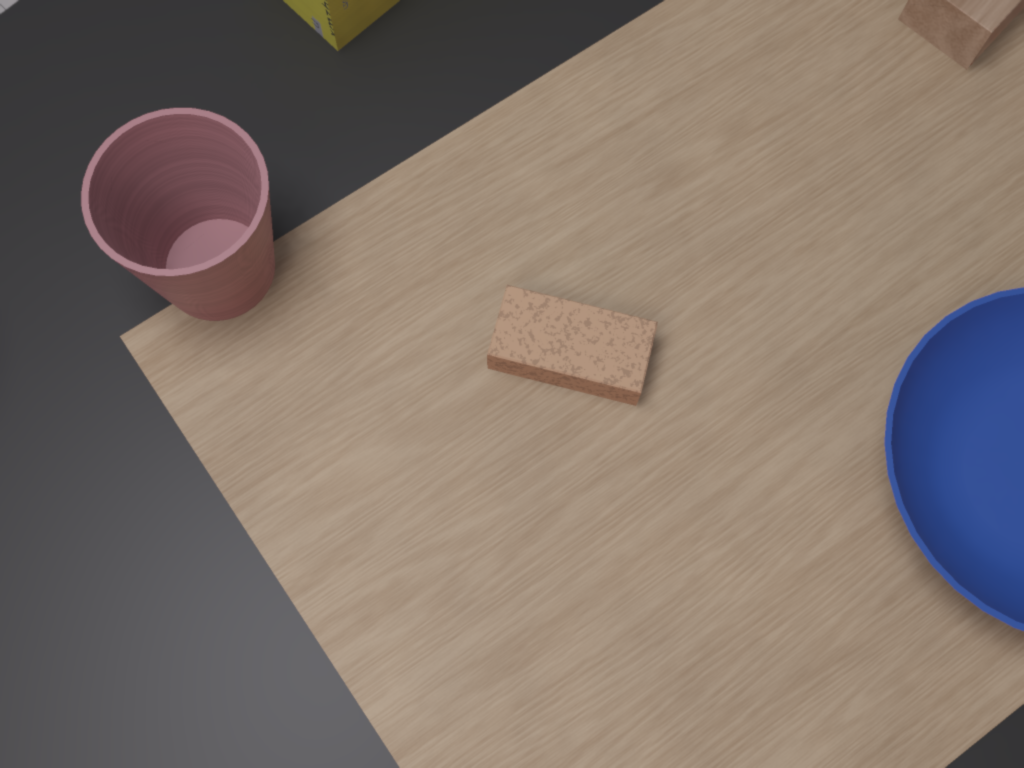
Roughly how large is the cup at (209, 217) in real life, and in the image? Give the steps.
Real size ≈ 9.4 cm
Edges: (106, 140), (274, 266)
Size in the image = sqrt((274 - 106)^2 + (266 - 140)^2) = 210 px
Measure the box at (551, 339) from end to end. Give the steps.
Real size ≈ 7.4 cm
Edges: (495, 325), (647, 364)
Size in the image = sqrt((647 - 495)^2 + (364 - 325)^2) = 157 px
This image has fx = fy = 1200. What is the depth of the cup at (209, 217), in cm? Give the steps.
Distance from the camera = focal length * real size / size in the image = 1200 * 9.4 / 210 = 53.7 cm
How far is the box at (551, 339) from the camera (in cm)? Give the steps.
Distance from the camera = focal length * real size / size in the image = 1200 * 7.4 / 157 = 56.6 cm
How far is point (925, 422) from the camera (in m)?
0.566
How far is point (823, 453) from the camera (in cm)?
57.4
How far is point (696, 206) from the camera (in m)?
0.612
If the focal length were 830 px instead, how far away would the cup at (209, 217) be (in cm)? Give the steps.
Distance from the camera = focal length * real size / size in the image = 830 * 9.4 / 210 = 37.2 cm
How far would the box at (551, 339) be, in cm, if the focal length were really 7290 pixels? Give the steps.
Distance from the camera = focal length * real size / size in the image = 7290 * 7.4 / 157 = 343.6 cm
